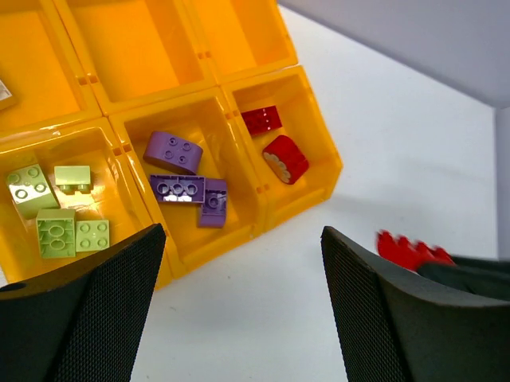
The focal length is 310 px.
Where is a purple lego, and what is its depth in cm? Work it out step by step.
Position in the image: (169, 151)
Edge pixels: (147, 144), (199, 163)
Size in the image = √((199 − 147)² + (163 − 144)²) = 55 px
Real size ≈ 6.0 cm
Distance from the camera = focal length × real size / size in the image = 310 × 6.0 / 55 = 33.8 cm
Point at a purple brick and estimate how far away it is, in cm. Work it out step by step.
Position in the image: (170, 189)
Edge pixels: (177, 176), (177, 202)
Size in the image = 202 − 176 = 26 px
Real size ≈ 2.9 cm
Distance from the camera = focal length × real size / size in the image = 310 × 2.9 / 26 = 34.6 cm
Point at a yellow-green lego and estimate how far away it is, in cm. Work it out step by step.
Position in the image: (56, 223)
Edge pixels: (56, 209), (56, 258)
Size in the image = 258 − 209 = 49 px
Real size ≈ 5.1 cm
Distance from the camera = focal length × real size / size in the image = 310 × 5.1 / 49 = 32.3 cm
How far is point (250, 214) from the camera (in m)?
0.373
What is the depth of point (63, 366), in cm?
7.5
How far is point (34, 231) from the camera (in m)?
0.308
